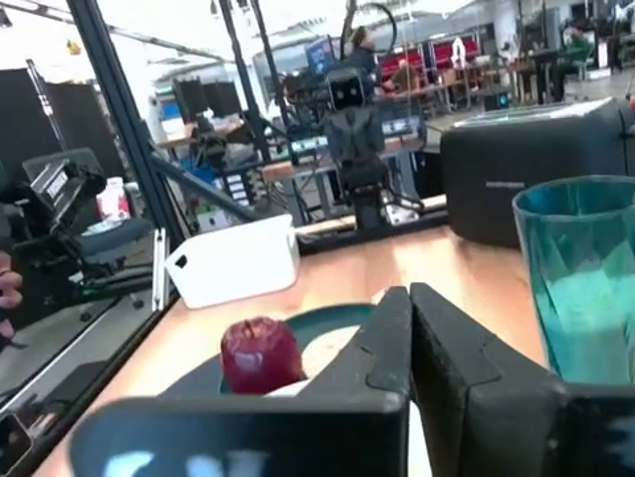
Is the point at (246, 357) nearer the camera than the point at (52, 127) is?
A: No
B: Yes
B
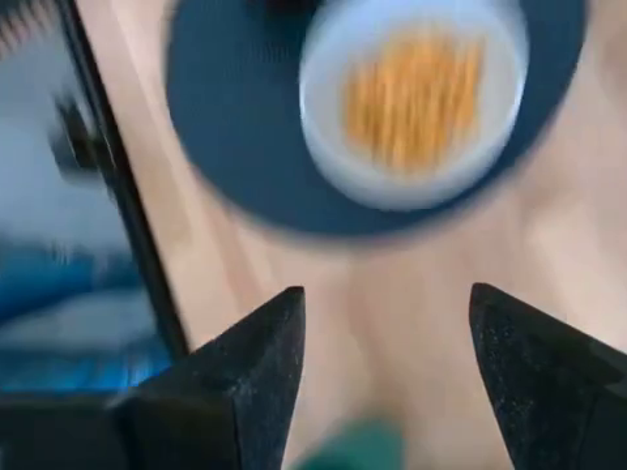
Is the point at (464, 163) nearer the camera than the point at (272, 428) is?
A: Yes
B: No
B
